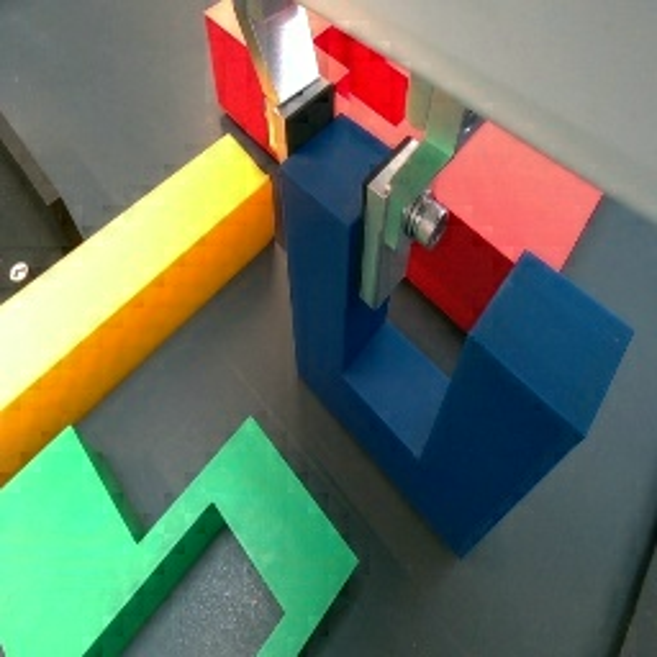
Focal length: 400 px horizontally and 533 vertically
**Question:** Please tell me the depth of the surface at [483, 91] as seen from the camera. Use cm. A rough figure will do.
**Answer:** 7

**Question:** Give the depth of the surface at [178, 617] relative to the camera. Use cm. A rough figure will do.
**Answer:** 16

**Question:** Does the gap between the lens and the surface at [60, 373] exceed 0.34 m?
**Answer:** nope

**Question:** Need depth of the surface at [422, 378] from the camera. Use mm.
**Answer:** 184

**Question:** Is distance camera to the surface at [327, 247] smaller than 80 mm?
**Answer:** nope

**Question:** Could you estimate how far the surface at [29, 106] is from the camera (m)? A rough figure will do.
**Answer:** 0.29

